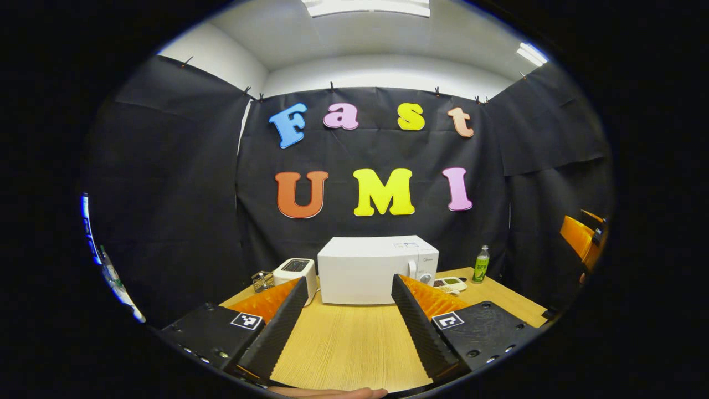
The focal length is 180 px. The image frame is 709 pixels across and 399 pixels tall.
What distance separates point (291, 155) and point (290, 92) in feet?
2.283

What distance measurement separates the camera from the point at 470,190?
0.924 meters

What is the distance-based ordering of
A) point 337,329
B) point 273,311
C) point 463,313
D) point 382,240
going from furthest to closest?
point 382,240 > point 337,329 > point 273,311 > point 463,313

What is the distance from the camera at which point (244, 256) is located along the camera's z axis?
89.6cm

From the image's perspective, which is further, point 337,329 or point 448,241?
point 448,241

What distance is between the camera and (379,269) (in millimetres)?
517

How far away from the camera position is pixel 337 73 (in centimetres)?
105.6

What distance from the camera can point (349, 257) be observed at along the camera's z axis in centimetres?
52.1

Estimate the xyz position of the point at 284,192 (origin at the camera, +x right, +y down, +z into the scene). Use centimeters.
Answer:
(-38.4, -6.6, 94.5)

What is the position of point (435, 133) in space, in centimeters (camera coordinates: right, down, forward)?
(52.2, -49.6, 95.7)

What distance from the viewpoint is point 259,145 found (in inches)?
37.57

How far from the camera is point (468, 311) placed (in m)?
0.062

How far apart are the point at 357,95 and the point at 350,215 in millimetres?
893

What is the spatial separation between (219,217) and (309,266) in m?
0.614

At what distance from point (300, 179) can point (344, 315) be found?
798 millimetres

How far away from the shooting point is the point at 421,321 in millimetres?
69

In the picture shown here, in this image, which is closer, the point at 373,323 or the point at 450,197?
the point at 373,323
